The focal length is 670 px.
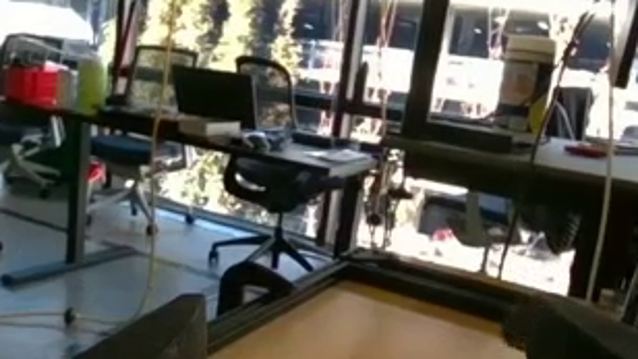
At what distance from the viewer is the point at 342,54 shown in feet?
10.070

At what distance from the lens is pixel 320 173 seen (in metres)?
2.178

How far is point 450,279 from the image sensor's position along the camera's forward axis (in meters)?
0.843

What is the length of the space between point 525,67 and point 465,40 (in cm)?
120.3

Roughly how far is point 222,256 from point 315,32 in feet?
3.820

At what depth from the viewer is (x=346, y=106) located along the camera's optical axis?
10.157 ft

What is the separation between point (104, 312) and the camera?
251.0cm

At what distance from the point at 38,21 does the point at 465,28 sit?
237.9cm

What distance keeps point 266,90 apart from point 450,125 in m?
1.503

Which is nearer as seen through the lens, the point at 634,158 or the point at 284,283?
the point at 284,283

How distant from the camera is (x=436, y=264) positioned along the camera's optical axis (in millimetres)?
891

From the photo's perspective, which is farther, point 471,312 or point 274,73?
point 274,73

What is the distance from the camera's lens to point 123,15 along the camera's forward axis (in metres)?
3.463

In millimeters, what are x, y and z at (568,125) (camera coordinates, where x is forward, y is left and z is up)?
(2065, -753, 161)

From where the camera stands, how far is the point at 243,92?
7.927ft

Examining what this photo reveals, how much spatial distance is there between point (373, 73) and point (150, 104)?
1050mm

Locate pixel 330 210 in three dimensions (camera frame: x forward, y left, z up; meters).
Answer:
(2.844, -0.046, -0.133)

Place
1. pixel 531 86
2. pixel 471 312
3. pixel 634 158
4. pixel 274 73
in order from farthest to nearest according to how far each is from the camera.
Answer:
pixel 274 73 > pixel 531 86 > pixel 634 158 > pixel 471 312

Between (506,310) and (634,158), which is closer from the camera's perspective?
(506,310)

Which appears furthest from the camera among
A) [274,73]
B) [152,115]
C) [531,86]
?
[274,73]

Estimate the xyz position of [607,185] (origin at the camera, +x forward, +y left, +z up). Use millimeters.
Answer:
(999, -422, -10)

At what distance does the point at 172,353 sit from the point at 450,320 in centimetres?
69.9

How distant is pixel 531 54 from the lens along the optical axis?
1578 mm
